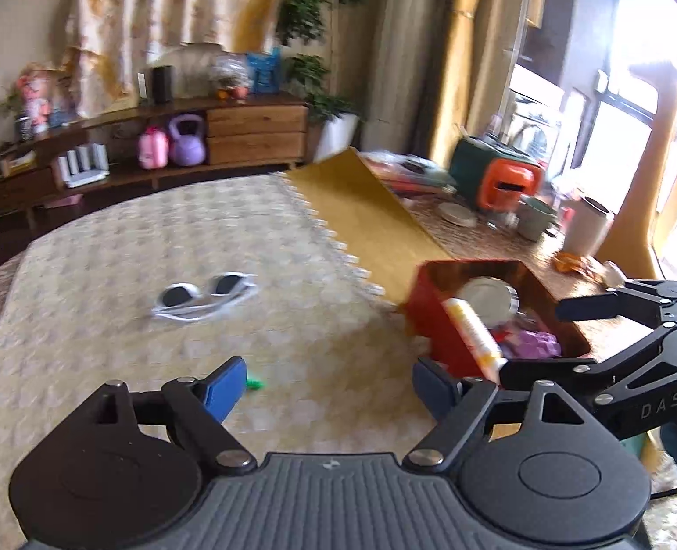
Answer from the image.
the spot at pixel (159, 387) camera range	0.269 m.
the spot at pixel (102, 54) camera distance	1.031 m.
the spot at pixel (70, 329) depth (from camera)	0.294 m.
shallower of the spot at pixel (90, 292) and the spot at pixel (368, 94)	The spot at pixel (90, 292).
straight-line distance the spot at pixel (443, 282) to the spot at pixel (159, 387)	0.354 m.
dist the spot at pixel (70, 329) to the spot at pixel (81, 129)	1.479 m.
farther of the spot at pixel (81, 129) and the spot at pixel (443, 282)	The spot at pixel (81, 129).
